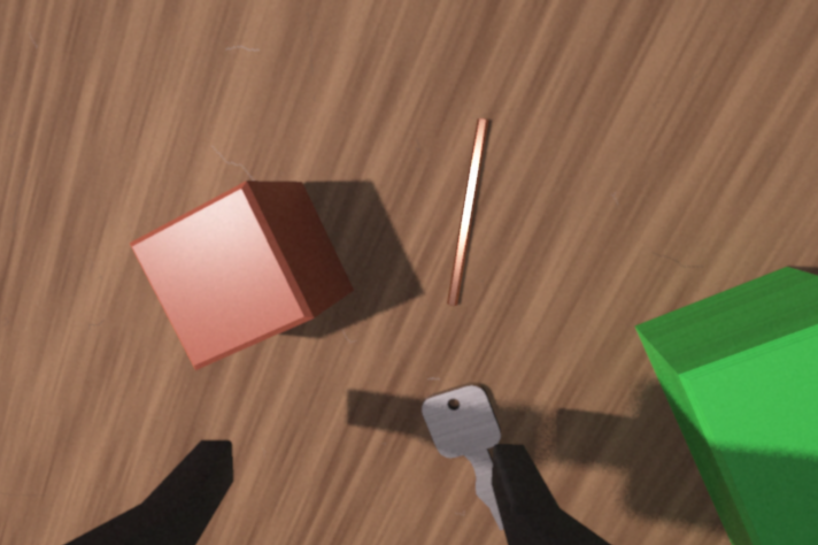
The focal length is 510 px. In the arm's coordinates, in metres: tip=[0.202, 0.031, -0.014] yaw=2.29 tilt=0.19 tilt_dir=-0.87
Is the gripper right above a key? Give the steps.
Key: pixel (467, 432)
Spot straight below the gripper: (392, 407)
Offset right in the picture ≈ 0.024 m
Offset up in the picture ≈ -0.004 m
Picture right, in the arm's axes = (cos(yaw), sin(yaw)) = (cos(2.29), sin(2.29)) = (-0.659, 0.752)
Picture up, in the arm's axes = (-sin(yaw), cos(yaw)) = (-0.752, -0.659)
Move = offset right * picture right + offset up * picture up = 0.024 * (-0.659, 0.752) + (-0.004) * (-0.752, -0.659) = (-0.013, 0.021) m
Target = tip + move = (0.202, 0.031) + (-0.013, 0.021) = (0.189, 0.052) m
Length of the move = sqrt((-0.013)^2 + 0.021^2) = 0.025 m
Lined up (within 0.02 m)? 0.025 >= 0.02, so no
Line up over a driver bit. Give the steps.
Driver bit: pixel (468, 210)
Spot straight below the gripper: (392, 407)
Offset right in the picture ≈ 0.021 m
Offset up in the picture ≈ 0.064 m
Picture right, in the arm's axes = (cos(yaw), sin(yaw)) = (cos(2.29), sin(2.29)) = (-0.659, 0.752)
Picture up, in the arm's axes = (-sin(yaw), cos(yaw)) = (-0.752, -0.659)
Move = offset right * picture right + offset up * picture up = 0.021 * (-0.659, 0.752) + 0.064 * (-0.752, -0.659) = (-0.062, -0.026) m
Target = tip + move = (0.202, 0.031) + (-0.062, -0.026) = (0.140, 0.005) m
Length of the move = sqrt((-0.062)^2 + (-0.026)^2) = 0.067 m
Lined up before moving (within 0.02 m)? 0.067 >= 0.02, so no
